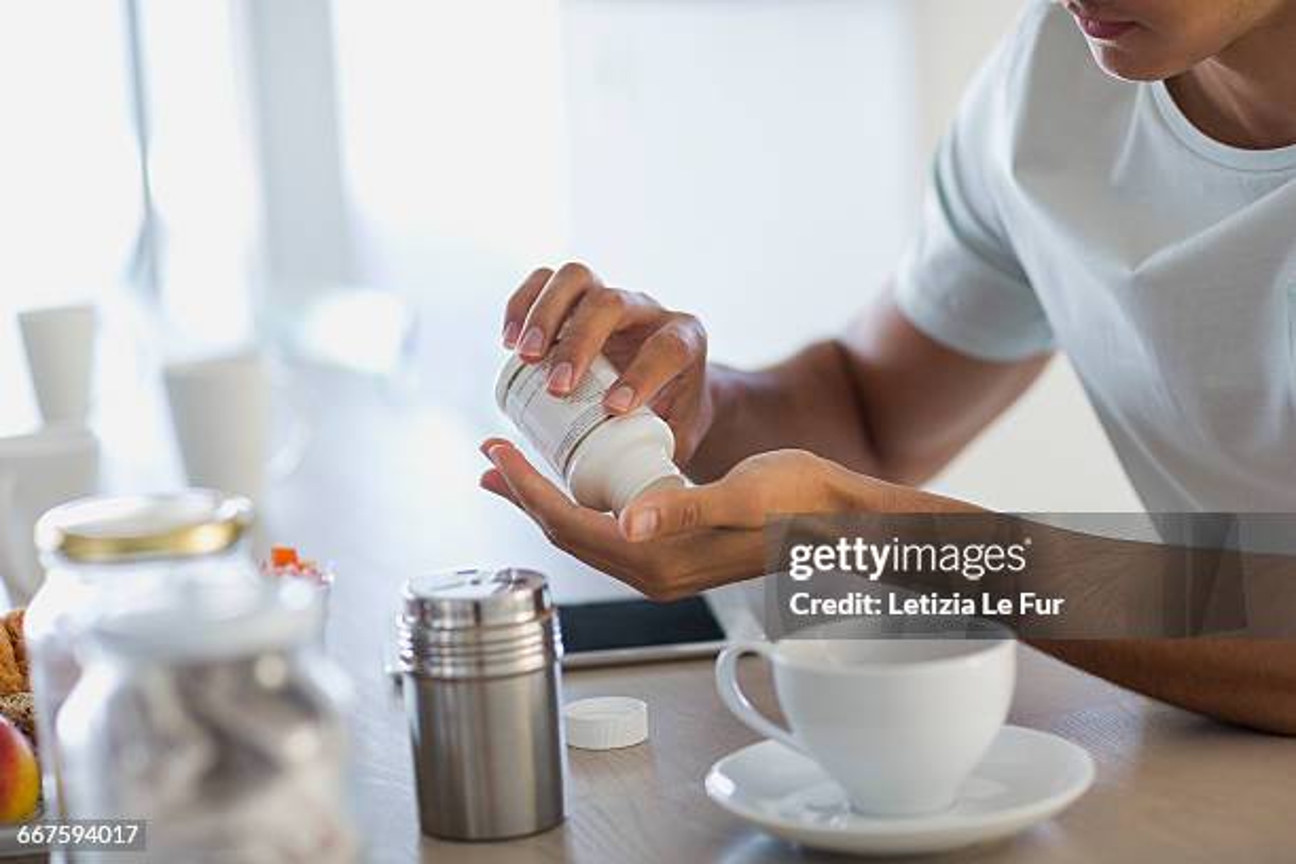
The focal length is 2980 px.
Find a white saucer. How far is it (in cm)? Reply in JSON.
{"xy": [975, 816], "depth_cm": 116.6}
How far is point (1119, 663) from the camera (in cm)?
137.0
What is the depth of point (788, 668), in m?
1.176
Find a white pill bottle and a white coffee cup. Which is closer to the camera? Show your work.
White pill bottle: pixel (589, 435), depth ≈ 133.3 cm
White coffee cup: pixel (886, 706), depth ≈ 115.4 cm
Comparison: 115.4 < 133.3
Closer to the camera: white coffee cup
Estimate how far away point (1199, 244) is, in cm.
164.2
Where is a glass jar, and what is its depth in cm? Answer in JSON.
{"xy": [117, 579], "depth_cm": 108.2}
